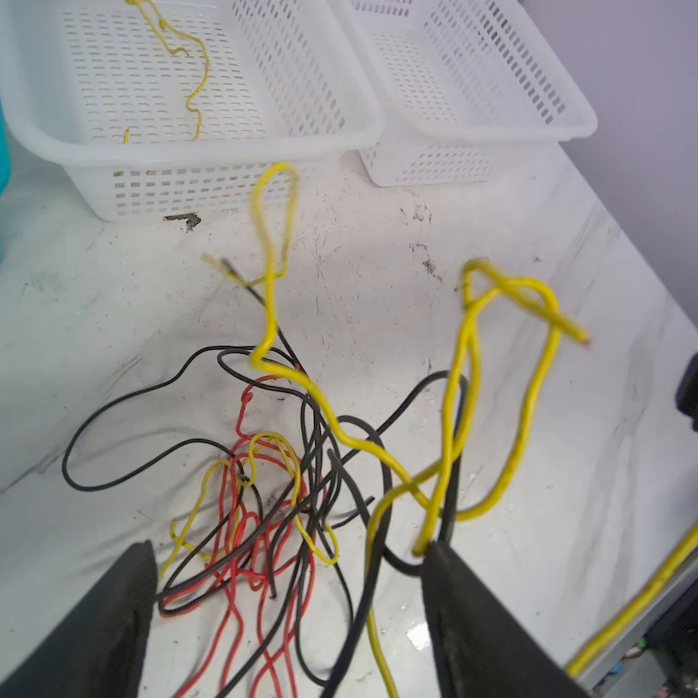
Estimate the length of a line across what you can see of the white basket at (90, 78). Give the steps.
True size ≈ 25.8 cm
Opposite edges: (3, 110), (378, 110)
Size in pixels = 378 − 3 = 375 px
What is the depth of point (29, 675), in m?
0.059
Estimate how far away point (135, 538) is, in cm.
25.0
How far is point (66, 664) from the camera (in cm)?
6.0
